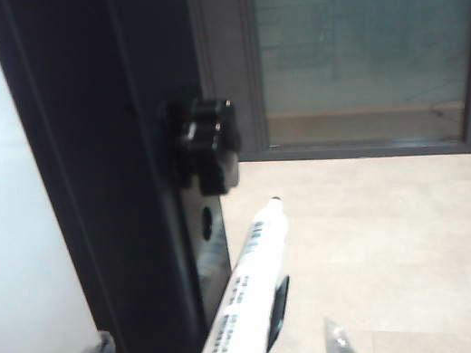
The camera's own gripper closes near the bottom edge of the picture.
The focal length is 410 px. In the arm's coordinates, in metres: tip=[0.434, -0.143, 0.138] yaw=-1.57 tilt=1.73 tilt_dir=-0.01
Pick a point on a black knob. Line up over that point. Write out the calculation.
Black knob: pixel (205, 143)
Spot straight below the gripper: (221, 347)
Gap right in the picture ≈ 0.002 m
Gap up in the picture ≈ 0.009 m
Picture right, in the arm's axes = (cos(yaw), sin(yaw)) = (cos(-1.57), sin(-1.57)) = (0.001, -1.000)
Picture up, in the arm's axes = (-sin(yaw), cos(yaw)) = (1.000, 0.001)
Move = gap right × picture right + gap up × picture up = 0.002 × (0.001, -1.000) + 0.009 × (1.000, 0.001) = (0.009, -0.002) m
Goal = tip + move = (0.434, -0.143) + (0.009, -0.002) = (0.443, -0.145) m
Distance to move = √(0.009² + (-0.002)²) = 0.009 m
Lined up before the move (within 0.02 m)? 0.009 < 0.02, so yes
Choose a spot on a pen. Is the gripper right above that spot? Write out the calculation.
Pen: pixel (246, 314)
Spot straight below the gripper: (221, 347)
Gap right in the picture ≈ 0.006 m
Gap up in the picture ≈ 0.011 m
Picture right, in the arm's axes = (cos(yaw), sin(yaw)) = (cos(-1.57), sin(-1.57)) = (0.001, -1.000)
Picture up, in the arm's axes = (-sin(yaw), cos(yaw)) = (1.000, 0.001)
Move = gap right × picture right + gap up × picture up = 0.006 × (0.001, -1.000) + 0.011 × (1.000, 0.001) = (0.011, -0.006) m
Goal = tip + move = (0.434, -0.143) + (0.011, -0.006) = (0.445, -0.149) m
Distance to move = √(0.011² + (-0.006)²) = 0.013 m
Lined up (within 0.02 m)? 0.013 < 0.02, so yes
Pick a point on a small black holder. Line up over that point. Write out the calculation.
Small black holder: pixel (279, 314)
Spot straight below the gripper: (221, 347)
Gap right in the picture ≈ 0.014 m
Gap up in the picture ≈ 0.016 m
Picture right, in the arm's axes = (cos(yaw), sin(yaw)) = (cos(-1.57), sin(-1.57)) = (0.001, -1.000)
Picture up, in the arm's axes = (-sin(yaw), cos(yaw)) = (1.000, 0.001)
Move = gap right × picture right + gap up × picture up = 0.014 × (0.001, -1.000) + 0.016 × (1.000, 0.001) = (0.016, -0.014) m
Goal = tip + move = (0.434, -0.143) + (0.016, -0.014) = (0.450, -0.157) m
Distance to move = √(0.016² + (-0.014)²) = 0.021 m
Lined up before the move (within 0.02 m)? 0.021 ≥ 0.02, so no
